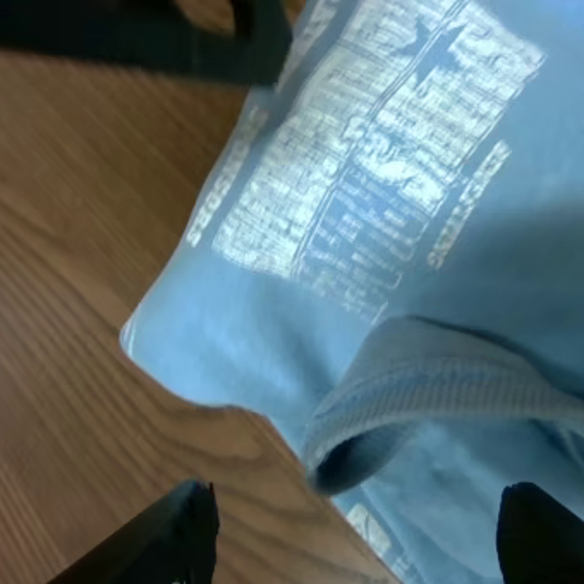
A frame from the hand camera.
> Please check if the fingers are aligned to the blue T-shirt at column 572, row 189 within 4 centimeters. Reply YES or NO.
NO
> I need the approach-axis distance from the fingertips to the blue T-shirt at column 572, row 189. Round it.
Looks like 2 inches.
